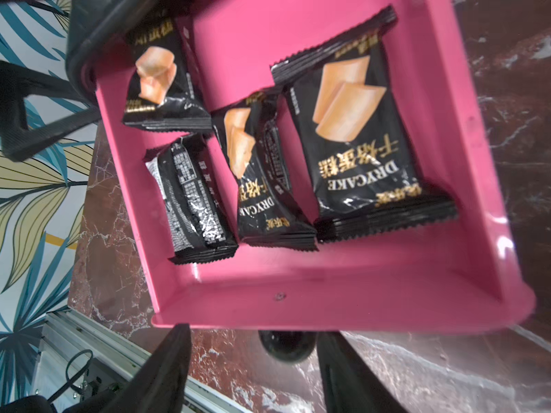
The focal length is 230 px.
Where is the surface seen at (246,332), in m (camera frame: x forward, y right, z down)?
(0.251, -0.033, 0.127)

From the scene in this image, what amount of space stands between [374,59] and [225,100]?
84 millimetres

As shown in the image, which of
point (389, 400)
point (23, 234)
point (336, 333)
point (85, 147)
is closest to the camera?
point (389, 400)

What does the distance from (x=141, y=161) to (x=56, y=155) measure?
19.83 inches

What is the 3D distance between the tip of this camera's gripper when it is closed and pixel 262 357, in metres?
0.173

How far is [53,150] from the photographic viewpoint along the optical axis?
1.504 feet

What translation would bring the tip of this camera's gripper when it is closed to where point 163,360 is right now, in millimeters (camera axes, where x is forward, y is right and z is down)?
(-25, -26, -4)

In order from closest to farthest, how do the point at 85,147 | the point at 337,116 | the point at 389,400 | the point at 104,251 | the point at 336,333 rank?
the point at 389,400
the point at 336,333
the point at 337,116
the point at 104,251
the point at 85,147

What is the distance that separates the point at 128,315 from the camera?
0.341 meters

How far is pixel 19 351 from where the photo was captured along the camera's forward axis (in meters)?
0.423

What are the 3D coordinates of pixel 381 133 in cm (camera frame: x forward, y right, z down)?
(10.5, 4.5, -2.9)

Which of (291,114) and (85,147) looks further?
(85,147)

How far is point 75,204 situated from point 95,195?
0.126 metres

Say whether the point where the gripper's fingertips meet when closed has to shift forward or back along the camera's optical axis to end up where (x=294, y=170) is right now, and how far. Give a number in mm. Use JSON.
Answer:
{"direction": "forward", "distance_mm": 39}

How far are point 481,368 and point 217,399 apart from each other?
0.807ft

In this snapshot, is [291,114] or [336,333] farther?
[291,114]

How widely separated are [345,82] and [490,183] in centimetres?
6.4

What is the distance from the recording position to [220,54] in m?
0.141

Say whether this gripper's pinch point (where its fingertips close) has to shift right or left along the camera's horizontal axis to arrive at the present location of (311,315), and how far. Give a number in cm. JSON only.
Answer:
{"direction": "right", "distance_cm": 2.6}

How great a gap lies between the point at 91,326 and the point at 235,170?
47.2 cm

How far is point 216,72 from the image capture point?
0.143 meters

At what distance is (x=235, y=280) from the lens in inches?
6.36

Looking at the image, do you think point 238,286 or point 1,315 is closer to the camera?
point 238,286

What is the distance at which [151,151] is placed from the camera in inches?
6.23

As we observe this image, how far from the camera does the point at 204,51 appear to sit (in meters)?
0.145

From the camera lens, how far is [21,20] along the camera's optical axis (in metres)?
0.407

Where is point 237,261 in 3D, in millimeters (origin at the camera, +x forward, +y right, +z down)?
(161, -28, 36)
